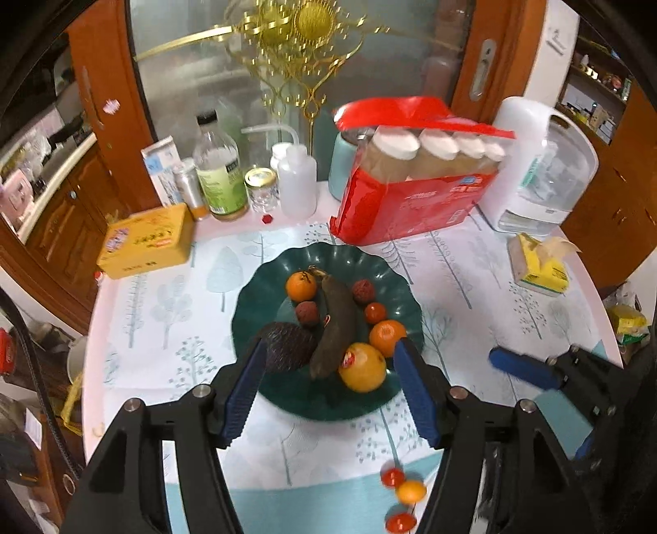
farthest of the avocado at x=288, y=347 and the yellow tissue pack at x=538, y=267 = the yellow tissue pack
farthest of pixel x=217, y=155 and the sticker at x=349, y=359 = pixel x=217, y=155
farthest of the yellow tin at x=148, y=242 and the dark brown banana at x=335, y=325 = the yellow tin
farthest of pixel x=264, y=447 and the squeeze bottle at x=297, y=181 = the squeeze bottle at x=297, y=181
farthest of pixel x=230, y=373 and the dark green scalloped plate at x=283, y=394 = the dark green scalloped plate at x=283, y=394
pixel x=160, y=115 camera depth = 11.9 inches
